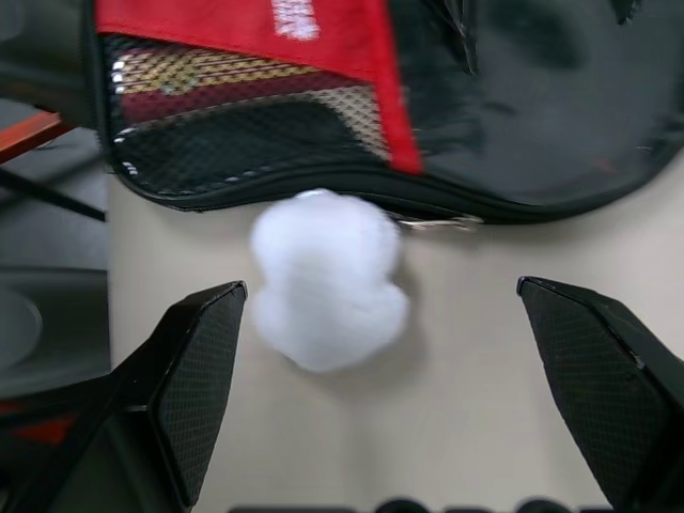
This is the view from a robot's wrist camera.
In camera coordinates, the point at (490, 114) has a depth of 188 mm.
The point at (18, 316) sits 289 mm from the camera.
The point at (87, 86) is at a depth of 173 mm.
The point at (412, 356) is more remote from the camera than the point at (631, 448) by 110 mm.
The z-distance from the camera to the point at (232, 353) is 97 mm.
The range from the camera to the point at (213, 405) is 79 mm.
